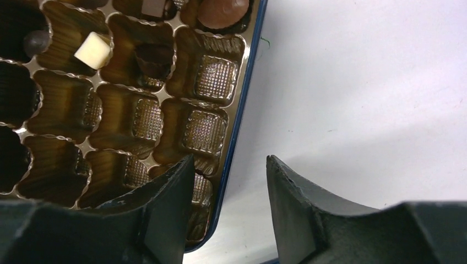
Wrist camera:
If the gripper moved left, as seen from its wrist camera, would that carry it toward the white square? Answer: yes
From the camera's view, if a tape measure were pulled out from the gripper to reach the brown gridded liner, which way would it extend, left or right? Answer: left
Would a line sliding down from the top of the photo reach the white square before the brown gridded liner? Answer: yes
